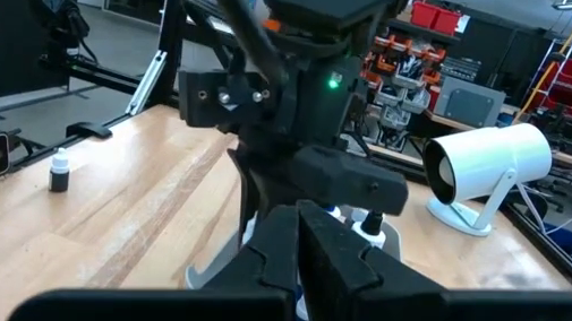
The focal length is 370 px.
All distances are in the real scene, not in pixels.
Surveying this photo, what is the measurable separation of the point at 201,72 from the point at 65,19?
2.225 ft

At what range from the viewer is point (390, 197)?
18.4cm

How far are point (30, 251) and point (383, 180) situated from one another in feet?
0.967

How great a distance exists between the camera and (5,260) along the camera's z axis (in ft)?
0.916

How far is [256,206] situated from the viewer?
0.854 ft

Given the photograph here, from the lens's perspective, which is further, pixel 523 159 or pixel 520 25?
pixel 520 25

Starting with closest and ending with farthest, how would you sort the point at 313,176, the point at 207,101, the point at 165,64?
the point at 313,176
the point at 207,101
the point at 165,64

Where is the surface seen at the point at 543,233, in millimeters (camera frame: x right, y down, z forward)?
(426, 121, 641)

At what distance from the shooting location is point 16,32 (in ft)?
7.608

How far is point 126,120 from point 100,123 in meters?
0.058

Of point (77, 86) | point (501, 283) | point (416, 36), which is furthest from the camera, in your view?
point (77, 86)

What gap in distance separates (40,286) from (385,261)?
297 mm

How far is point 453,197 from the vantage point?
574mm

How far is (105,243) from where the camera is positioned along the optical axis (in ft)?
1.090

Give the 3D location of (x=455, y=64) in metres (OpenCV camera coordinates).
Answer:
(1.980, -1.125, 4.405)

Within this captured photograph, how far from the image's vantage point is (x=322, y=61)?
21.9 centimetres

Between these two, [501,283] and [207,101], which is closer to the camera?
[207,101]

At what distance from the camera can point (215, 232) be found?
402mm

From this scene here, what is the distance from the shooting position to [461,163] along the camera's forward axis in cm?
55.7

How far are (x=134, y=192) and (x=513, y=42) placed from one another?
5083 millimetres

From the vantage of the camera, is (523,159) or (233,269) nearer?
(233,269)

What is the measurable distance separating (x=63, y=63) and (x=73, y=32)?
0.074 meters

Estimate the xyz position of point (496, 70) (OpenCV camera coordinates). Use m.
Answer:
(2.486, -1.072, 4.485)
